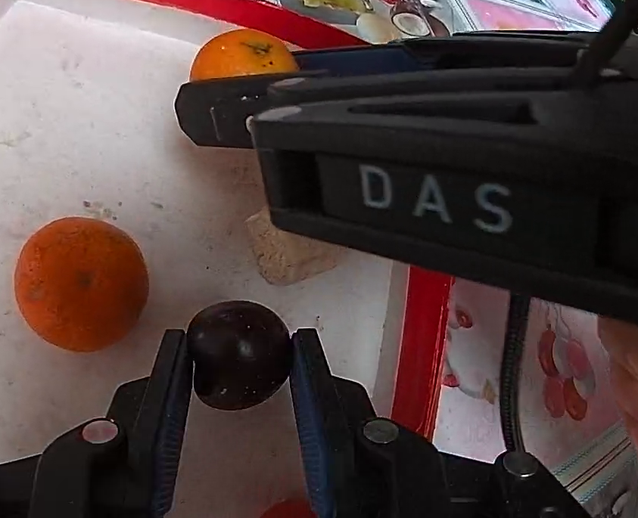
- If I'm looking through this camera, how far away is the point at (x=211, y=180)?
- 15.6 centimeters.
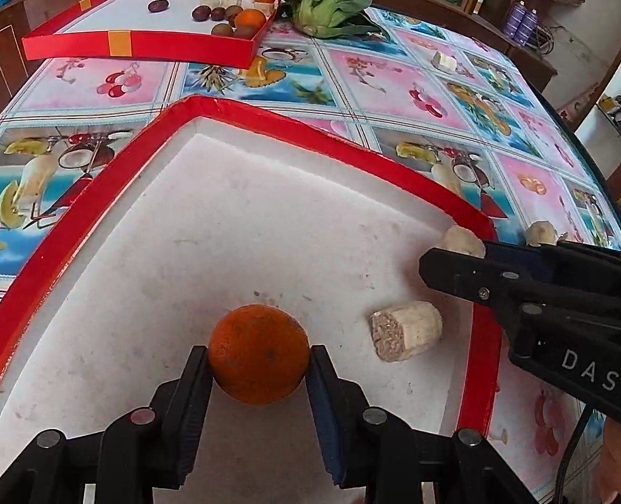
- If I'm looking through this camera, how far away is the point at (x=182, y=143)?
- 18.1 centimeters.
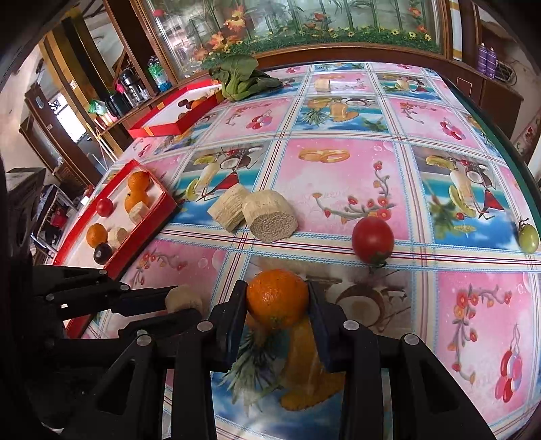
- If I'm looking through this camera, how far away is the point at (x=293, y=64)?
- 43.8 centimeters.
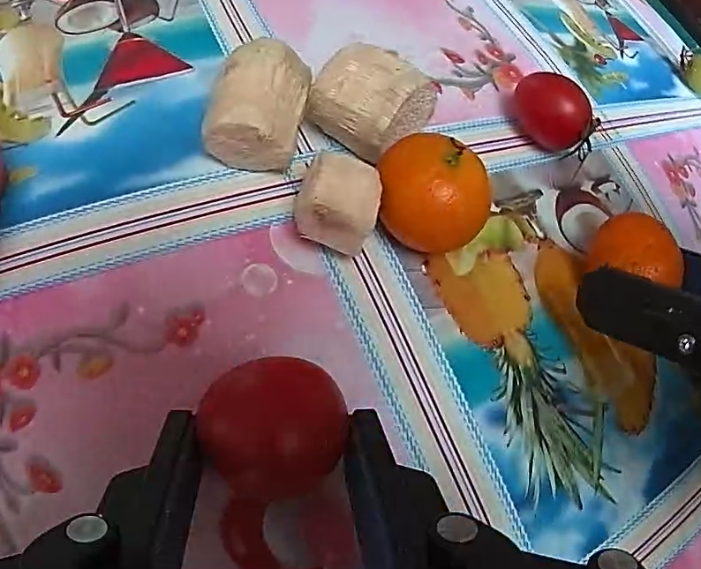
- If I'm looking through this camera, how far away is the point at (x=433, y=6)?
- 23.1 centimeters.
